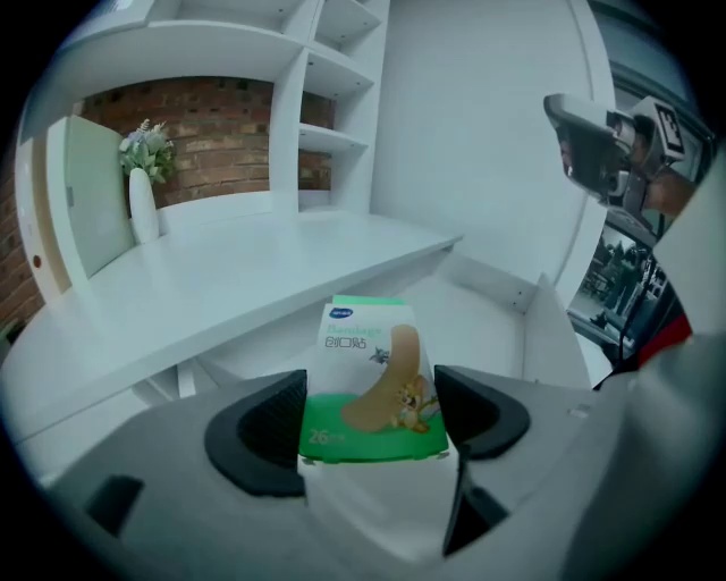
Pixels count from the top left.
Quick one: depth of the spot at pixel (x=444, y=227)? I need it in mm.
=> 742
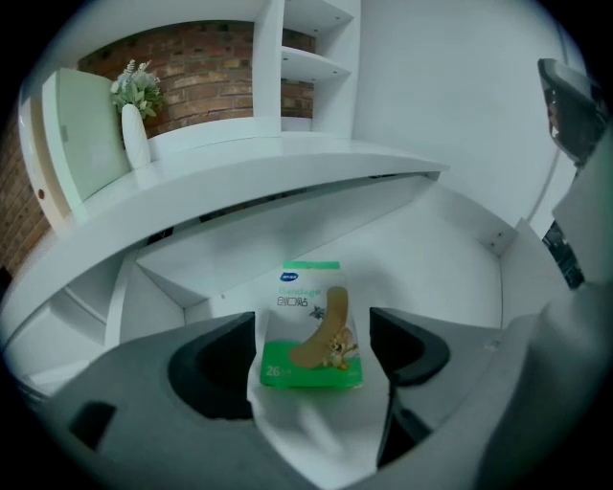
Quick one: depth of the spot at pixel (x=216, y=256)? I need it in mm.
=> 109
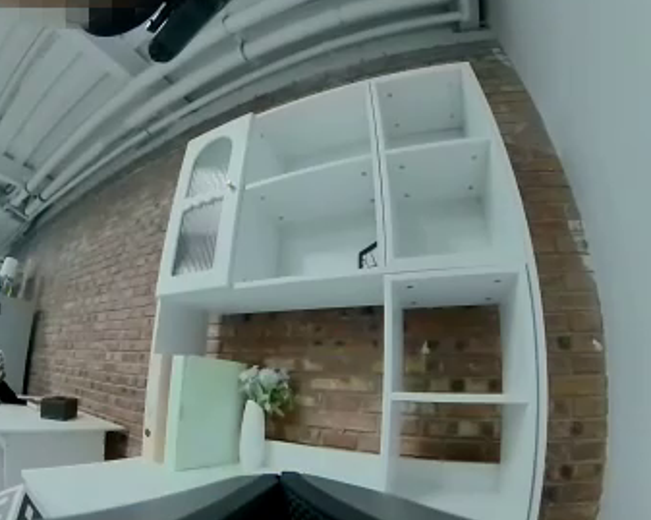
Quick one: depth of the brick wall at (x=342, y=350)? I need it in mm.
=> 894
